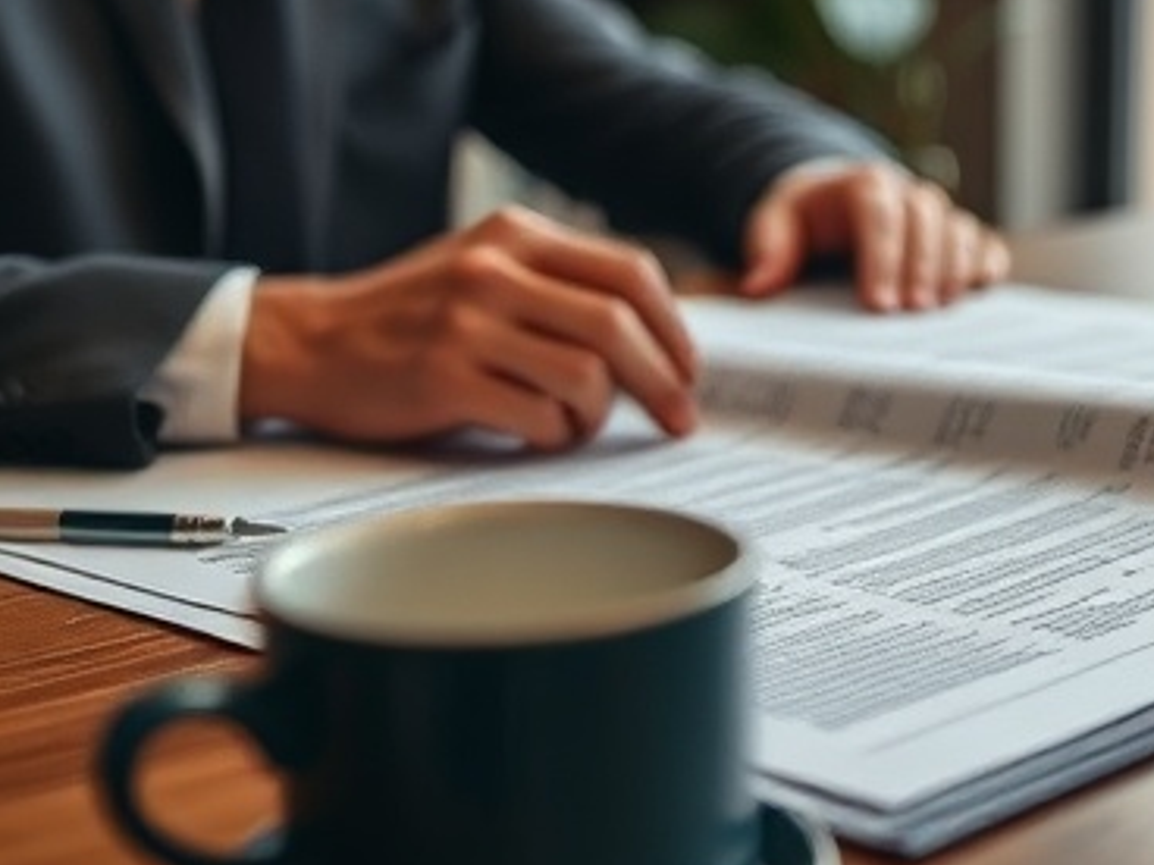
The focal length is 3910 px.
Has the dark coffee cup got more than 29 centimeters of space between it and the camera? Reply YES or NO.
YES
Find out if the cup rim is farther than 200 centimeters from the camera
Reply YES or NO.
NO
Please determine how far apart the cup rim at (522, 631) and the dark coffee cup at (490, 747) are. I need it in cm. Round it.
Roughly 2 centimeters in a straight line.
